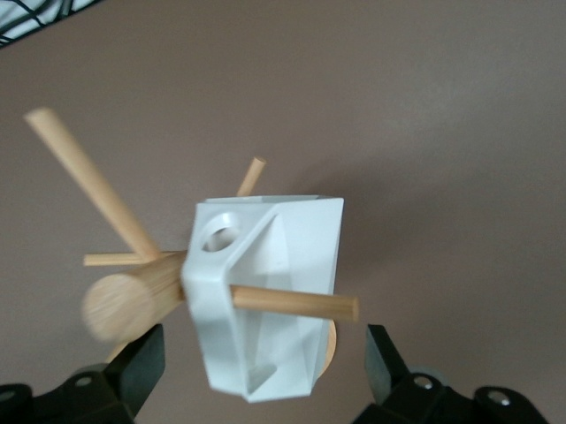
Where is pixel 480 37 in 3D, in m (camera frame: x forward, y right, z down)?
(0.403, 0.231, -0.212)

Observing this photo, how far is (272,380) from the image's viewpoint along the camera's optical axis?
0.180 meters

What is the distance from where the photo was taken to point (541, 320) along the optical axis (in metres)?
0.410

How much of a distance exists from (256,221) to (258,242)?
1.0 cm

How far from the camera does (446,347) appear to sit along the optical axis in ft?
1.346

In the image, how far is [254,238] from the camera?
0.162m

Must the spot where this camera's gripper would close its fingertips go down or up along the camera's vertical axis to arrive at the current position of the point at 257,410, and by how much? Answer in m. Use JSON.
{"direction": "down", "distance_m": 0.173}

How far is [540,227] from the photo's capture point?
40.8 cm

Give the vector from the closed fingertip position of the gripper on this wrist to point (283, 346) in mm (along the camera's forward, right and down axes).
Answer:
(14, 9, 6)

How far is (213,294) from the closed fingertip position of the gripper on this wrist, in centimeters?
4.0

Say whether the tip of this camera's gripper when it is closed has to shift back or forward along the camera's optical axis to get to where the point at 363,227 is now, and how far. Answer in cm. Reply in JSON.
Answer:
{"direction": "forward", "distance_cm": 24.3}

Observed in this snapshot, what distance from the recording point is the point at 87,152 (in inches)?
15.90

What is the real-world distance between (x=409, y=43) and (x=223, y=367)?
1.334 feet

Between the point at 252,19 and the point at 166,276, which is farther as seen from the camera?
the point at 252,19

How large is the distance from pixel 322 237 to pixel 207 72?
1.010ft

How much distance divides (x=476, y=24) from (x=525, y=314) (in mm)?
352

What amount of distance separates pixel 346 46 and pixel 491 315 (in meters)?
0.366

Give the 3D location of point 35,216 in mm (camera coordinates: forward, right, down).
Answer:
(405, -298, 1)

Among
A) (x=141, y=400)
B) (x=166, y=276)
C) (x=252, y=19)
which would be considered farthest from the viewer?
(x=252, y=19)

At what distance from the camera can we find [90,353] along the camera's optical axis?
409 millimetres

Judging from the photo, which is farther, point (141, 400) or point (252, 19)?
point (252, 19)

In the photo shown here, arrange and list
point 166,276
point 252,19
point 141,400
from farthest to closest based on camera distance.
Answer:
1. point 252,19
2. point 166,276
3. point 141,400

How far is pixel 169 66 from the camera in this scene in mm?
402

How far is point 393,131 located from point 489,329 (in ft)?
0.874

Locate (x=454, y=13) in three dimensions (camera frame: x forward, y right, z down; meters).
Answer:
(0.402, 0.199, -0.240)

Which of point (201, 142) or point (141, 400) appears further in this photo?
point (201, 142)

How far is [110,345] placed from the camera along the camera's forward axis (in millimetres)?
408
